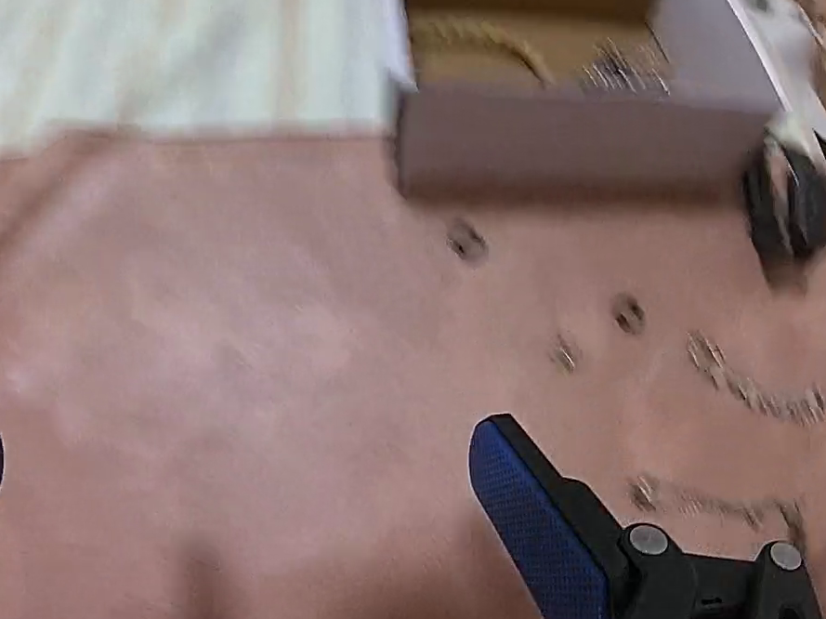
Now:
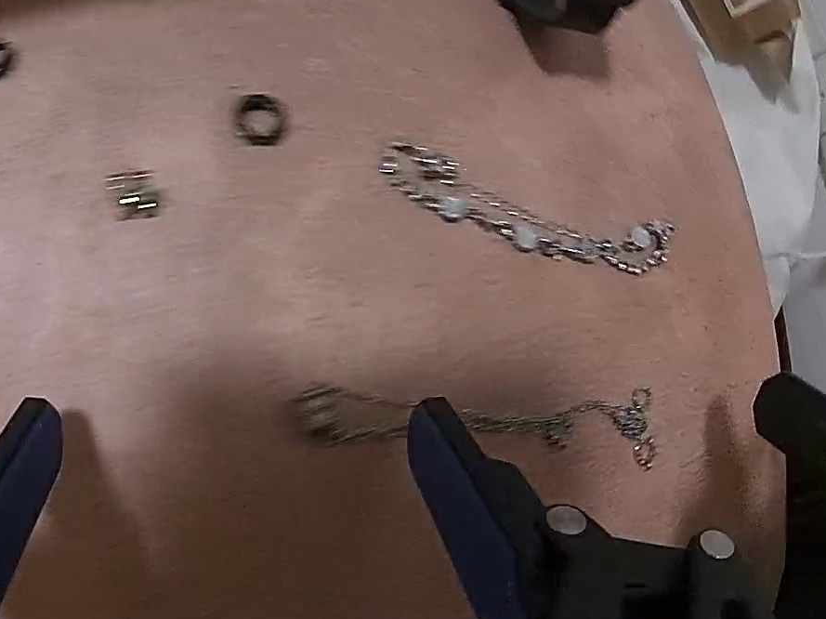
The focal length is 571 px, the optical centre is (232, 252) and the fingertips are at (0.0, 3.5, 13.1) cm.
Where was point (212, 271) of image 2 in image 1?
[602, 405]
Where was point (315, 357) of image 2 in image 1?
[647, 459]
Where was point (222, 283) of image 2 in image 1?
[607, 413]
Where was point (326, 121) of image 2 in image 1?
[660, 317]
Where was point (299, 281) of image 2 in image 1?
[644, 414]
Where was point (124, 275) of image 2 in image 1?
[555, 403]
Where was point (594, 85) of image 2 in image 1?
[796, 297]
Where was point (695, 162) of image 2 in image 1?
out of view
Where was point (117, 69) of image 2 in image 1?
[548, 266]
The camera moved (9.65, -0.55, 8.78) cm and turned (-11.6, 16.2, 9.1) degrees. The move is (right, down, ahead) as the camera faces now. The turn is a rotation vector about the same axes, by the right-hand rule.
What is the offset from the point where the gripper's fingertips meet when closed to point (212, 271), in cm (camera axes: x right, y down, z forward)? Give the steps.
Match in image 1: (602, 405)
Lens distortion: too large to triangulate
Depth by eye ~ 13.8 cm
Right of the camera = (x - centre x) * depth / focal length = (212 - 232) * 13.8 / 571 = -0.5 cm
Down from the camera = (y - centre y) * depth / focal length = (271 - 252) * 13.8 / 571 = 0.5 cm
From the fingertips = (right, down, depth) - fingertips = (-0.5, 0.5, 13.8) - (0.0, 3.5, 13.1) = (-0.5, -3.0, 0.7) cm
If I closed now, would that point be between the fingertips? no
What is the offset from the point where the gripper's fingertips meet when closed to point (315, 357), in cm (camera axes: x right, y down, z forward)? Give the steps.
Match in image 1: (647, 459)
Lens distortion: too large to triangulate
Depth by eye ~ 13.4 cm
Right of the camera = (x - centre x) * depth / focal length = (315 - 232) * 13.4 / 571 = 1.9 cm
Down from the camera = (y - centre y) * depth / focal length = (357 - 252) * 13.4 / 571 = 2.5 cm
From the fingertips = (right, down, depth) - fingertips = (1.9, 2.5, 13.4) - (0.0, 3.5, 13.1) = (1.9, -1.0, 0.3) cm
If I closed now, would that point be between the fingertips? maybe
